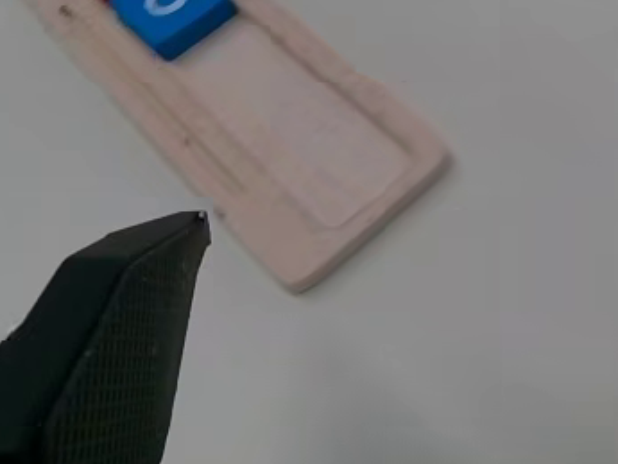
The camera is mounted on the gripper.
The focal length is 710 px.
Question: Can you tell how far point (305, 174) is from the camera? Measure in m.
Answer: 0.203 m.

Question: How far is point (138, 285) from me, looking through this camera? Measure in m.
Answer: 0.079 m.

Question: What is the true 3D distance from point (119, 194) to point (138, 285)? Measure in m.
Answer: 0.143 m.

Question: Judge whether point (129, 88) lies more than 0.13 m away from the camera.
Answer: Yes.

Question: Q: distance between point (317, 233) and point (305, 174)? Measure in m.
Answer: 0.019 m.

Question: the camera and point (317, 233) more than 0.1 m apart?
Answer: Yes.

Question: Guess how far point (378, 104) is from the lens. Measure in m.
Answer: 0.212 m.

